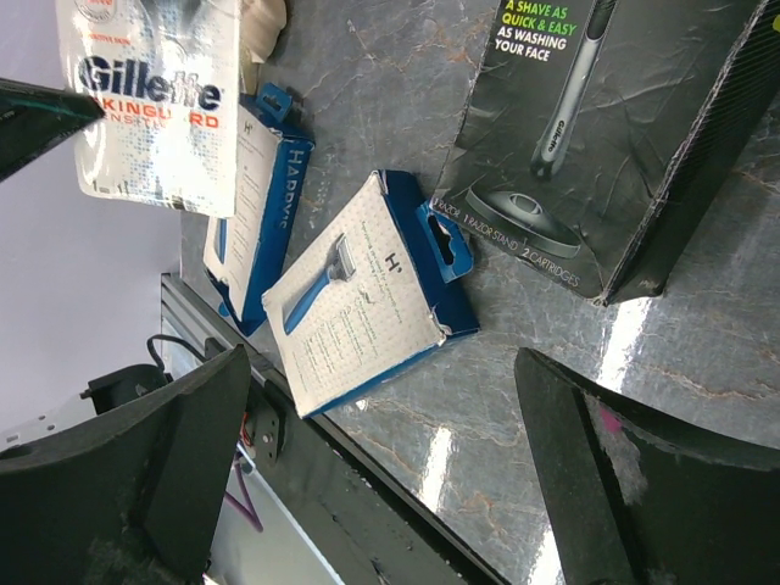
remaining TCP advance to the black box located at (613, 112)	3 inches
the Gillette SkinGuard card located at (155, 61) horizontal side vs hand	left
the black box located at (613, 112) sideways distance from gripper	3 inches right
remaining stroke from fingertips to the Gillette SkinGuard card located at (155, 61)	7 inches
